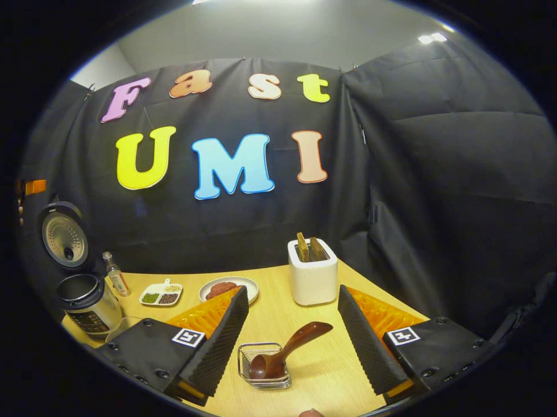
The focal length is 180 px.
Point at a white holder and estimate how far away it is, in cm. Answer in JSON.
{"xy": [313, 274], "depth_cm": 44.0}
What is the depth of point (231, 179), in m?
0.81
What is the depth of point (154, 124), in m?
0.62
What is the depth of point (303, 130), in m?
0.92
